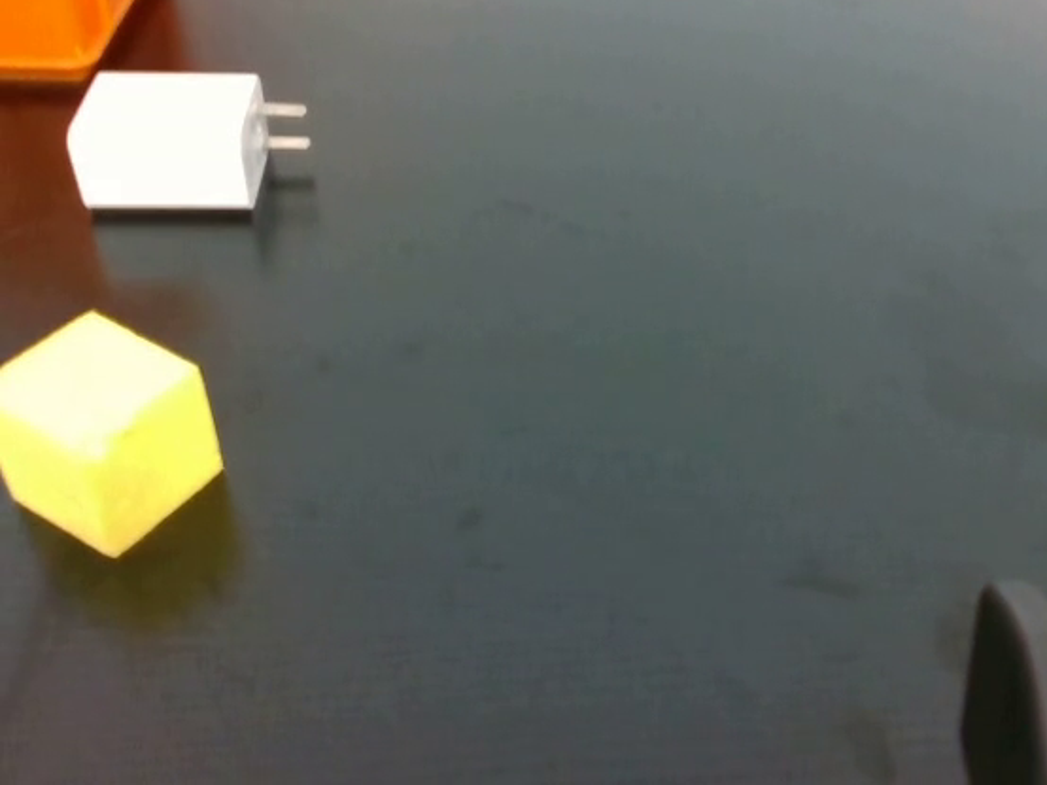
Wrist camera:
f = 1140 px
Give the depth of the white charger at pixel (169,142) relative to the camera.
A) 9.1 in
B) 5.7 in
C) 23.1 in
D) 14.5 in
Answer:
D) 14.5 in
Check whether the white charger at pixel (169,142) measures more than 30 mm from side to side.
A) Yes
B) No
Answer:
A) Yes
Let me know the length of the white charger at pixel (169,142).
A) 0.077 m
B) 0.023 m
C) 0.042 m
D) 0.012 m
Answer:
A) 0.077 m
